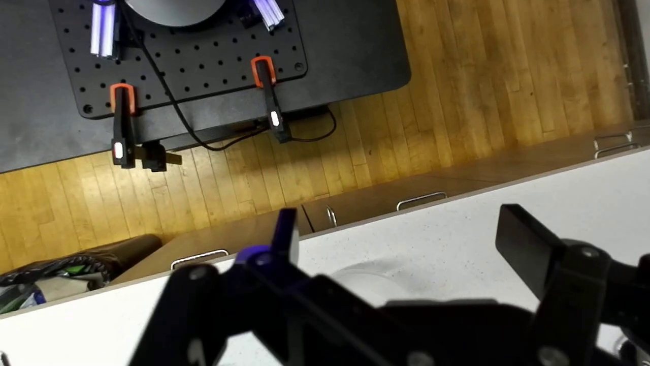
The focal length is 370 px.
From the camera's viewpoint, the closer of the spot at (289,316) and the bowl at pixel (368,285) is the spot at (289,316).
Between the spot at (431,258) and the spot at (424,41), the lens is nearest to the spot at (431,258).
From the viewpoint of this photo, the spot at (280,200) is 1.376 metres away.
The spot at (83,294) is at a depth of 0.555 metres.
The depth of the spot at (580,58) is 1.471 metres.
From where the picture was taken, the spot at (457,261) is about 0.618 metres away.
